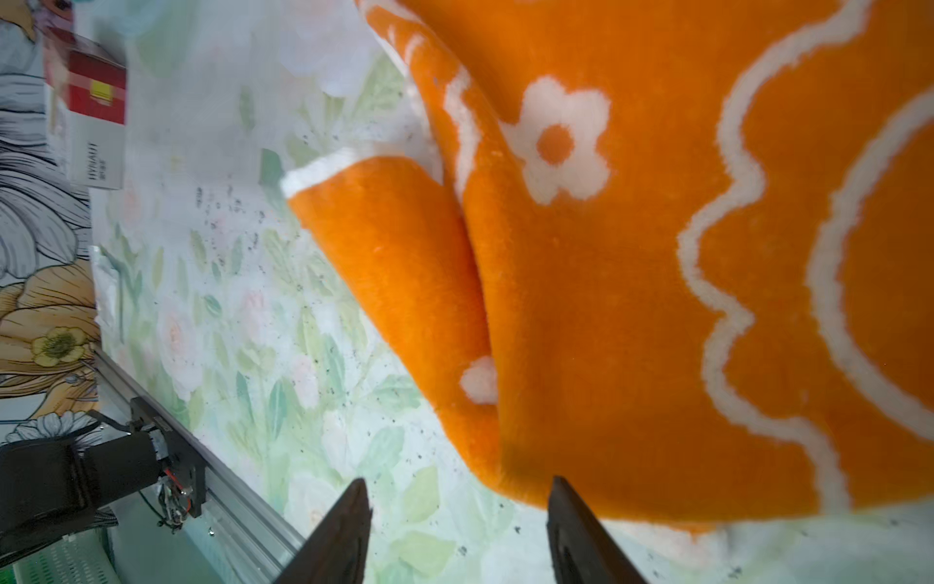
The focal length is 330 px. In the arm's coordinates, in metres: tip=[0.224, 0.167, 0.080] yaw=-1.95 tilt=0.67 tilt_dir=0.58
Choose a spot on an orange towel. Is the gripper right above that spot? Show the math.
Orange towel: at (647, 301)
Spot straight below the gripper: (491, 458)
Error right in the picture ~ 0.043 m
Error up in the picture ~ 0.052 m
Picture right, in the arm's axes = (cos(yaw), sin(yaw)) = (cos(-1.95), sin(-1.95)) = (-0.370, -0.929)
Picture up, in the arm's axes = (-sin(yaw), cos(yaw)) = (0.929, -0.370)
Move = error right * picture right + error up * picture up = 0.043 * (-0.370, -0.929) + 0.052 * (0.929, -0.370) = (0.032, -0.059) m
Goal = tip + move = (0.224, 0.167) + (0.032, -0.059) = (0.256, 0.108) m
Distance to move = sqrt(0.032**2 + (-0.059)**2) = 0.067 m
Lined up (within 0.02 m)? 0.067 >= 0.02, so no
